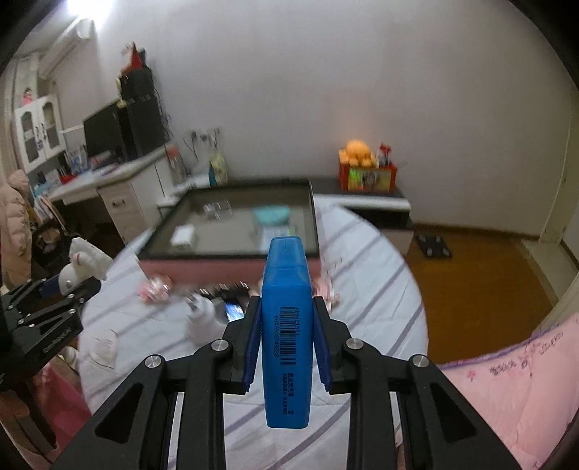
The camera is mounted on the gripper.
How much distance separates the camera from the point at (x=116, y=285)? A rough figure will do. ~0.31 metres
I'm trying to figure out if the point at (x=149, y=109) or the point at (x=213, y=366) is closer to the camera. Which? the point at (x=213, y=366)
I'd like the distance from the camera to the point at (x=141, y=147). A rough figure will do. ~1.02 metres
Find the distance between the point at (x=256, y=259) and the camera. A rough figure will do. ~0.28 metres
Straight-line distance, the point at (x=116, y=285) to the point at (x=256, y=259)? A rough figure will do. ~0.27 metres
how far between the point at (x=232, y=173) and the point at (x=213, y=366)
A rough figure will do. ~1.51 metres
